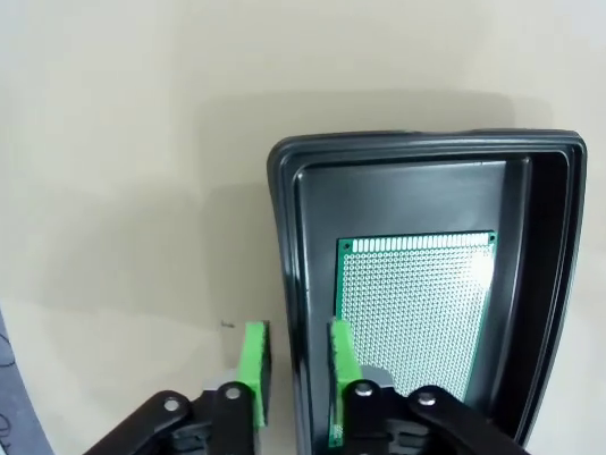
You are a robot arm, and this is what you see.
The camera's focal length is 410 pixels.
- the point at x=52, y=165 depth estimate: 14.2 centimetres
- depth reading for the point at x=595, y=23: 16.2 centimetres
- farther from viewpoint the point at x=64, y=244 vs the point at x=488, y=432: the point at x=64, y=244
- the point at x=64, y=244 → the point at x=52, y=165 length: 3.4 centimetres
- the point at x=193, y=441 distance from viewpoint: 9.5 centimetres
